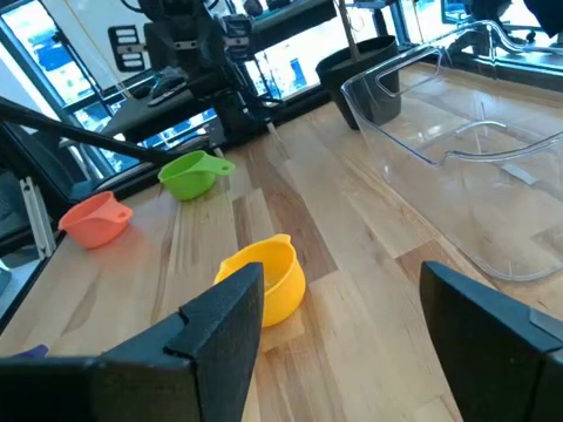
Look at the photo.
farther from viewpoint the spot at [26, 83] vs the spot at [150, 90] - The spot at [26, 83]
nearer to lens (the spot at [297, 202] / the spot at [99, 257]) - The spot at [297, 202]
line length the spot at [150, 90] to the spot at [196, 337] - 133.2 cm
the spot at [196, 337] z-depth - 6.4 cm
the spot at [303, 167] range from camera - 52.9 cm
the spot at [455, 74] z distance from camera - 58.0 cm
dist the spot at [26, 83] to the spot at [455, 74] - 289.5 cm
